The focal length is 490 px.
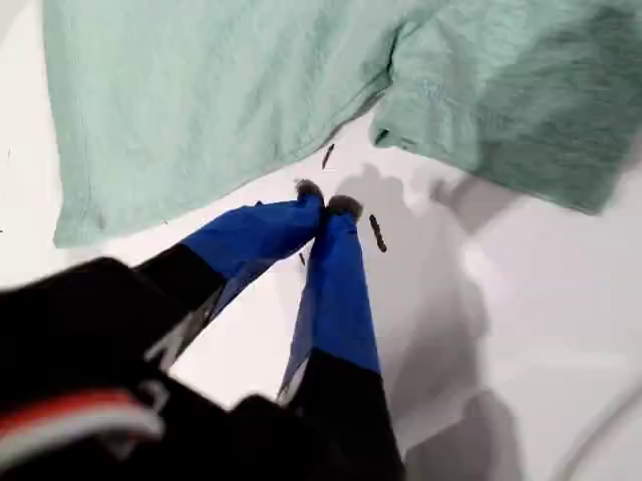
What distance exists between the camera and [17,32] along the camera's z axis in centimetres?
31.1

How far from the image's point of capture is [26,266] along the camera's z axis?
0.323 m

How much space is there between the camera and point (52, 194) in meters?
0.305

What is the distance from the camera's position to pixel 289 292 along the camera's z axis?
230mm

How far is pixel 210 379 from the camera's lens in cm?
25.8

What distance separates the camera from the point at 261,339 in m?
0.240

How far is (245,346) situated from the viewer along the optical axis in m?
0.245

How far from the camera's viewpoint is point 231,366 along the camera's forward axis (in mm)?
250

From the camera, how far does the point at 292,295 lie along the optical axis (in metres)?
0.229
